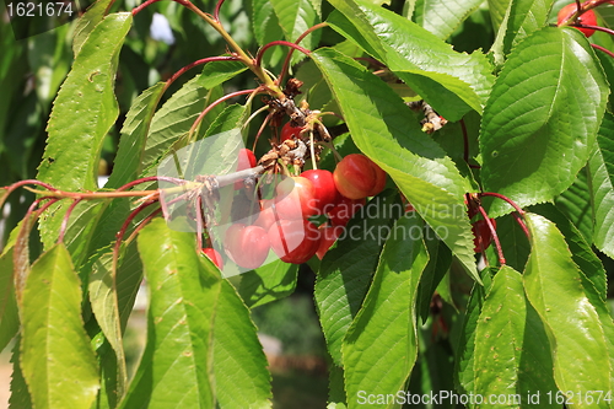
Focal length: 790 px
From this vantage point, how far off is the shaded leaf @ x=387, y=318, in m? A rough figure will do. 0.31 m.
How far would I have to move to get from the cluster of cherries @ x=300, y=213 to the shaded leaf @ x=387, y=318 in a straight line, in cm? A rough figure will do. 6 cm.
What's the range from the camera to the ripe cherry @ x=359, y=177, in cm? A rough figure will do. 34 cm.
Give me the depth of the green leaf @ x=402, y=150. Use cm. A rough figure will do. 32 cm.
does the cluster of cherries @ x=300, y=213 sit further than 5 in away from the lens Yes.
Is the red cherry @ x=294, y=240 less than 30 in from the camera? Yes.
